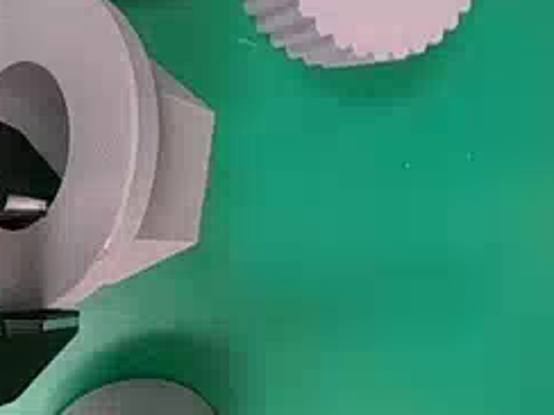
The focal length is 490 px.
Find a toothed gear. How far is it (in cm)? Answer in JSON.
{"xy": [339, 28], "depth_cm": 19.6}
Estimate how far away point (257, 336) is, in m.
0.272
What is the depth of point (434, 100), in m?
0.277
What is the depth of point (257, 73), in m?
0.236
